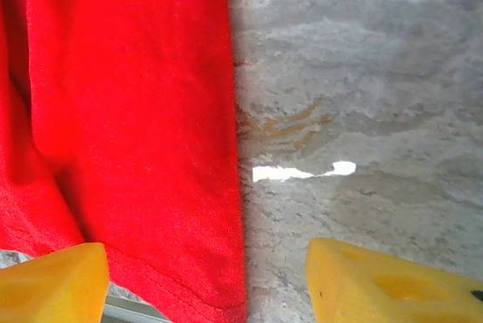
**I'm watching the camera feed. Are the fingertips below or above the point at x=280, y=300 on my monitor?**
above

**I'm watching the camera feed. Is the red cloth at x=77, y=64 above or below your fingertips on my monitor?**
above

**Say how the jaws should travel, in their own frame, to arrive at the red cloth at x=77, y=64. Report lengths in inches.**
1.9 inches left, 1.5 inches up, 2.3 inches forward

